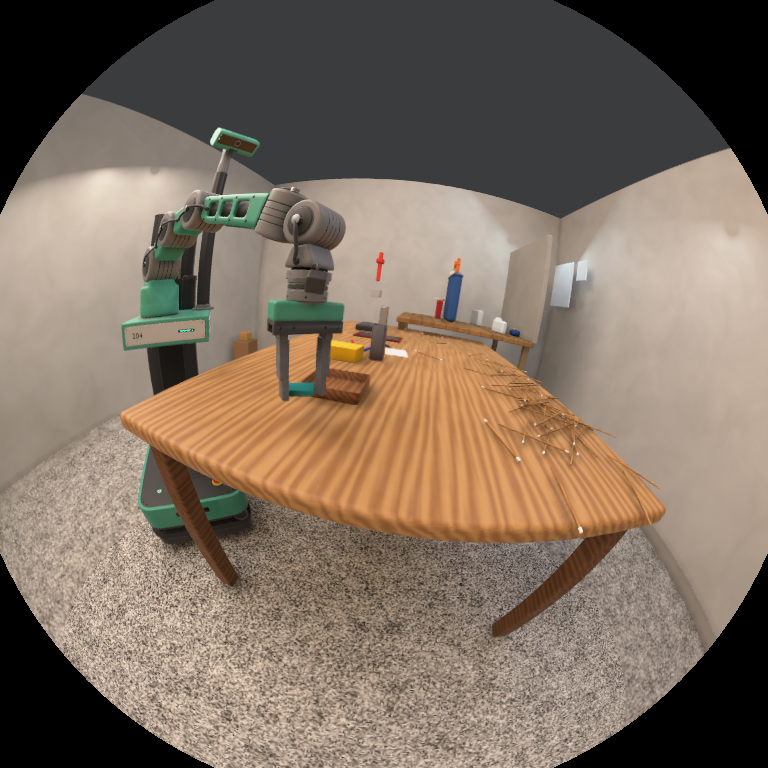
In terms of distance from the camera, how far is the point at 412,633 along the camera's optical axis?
54.9 cm

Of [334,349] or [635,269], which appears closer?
[334,349]

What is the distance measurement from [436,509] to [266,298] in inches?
143.48

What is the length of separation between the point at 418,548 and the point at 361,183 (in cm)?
367.7

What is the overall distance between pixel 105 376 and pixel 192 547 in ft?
5.349

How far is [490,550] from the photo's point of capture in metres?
0.910

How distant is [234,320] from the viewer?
2771 millimetres

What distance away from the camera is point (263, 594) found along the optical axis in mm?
602

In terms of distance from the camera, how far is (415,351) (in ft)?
3.777

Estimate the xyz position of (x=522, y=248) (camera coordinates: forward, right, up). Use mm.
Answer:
(1952, 1343, 1314)

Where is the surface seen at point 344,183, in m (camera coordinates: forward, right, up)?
(2.544, -0.515, 2.612)

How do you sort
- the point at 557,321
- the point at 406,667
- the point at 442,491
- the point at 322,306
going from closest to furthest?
1. the point at 442,491
2. the point at 322,306
3. the point at 406,667
4. the point at 557,321

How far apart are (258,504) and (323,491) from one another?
3.259ft

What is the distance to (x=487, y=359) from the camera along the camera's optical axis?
48.16 inches

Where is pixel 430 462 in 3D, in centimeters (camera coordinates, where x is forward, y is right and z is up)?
(37.8, 7.3, -12.3)

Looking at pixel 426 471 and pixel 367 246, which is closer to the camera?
pixel 426 471

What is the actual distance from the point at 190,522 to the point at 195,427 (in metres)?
0.343

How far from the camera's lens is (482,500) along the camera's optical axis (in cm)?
30.1

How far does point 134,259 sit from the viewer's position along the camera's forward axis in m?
1.139

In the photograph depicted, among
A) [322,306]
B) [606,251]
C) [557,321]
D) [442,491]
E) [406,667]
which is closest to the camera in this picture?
[442,491]

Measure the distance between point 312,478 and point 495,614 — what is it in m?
0.943

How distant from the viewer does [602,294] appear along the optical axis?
5.442ft

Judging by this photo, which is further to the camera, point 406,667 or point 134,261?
point 134,261
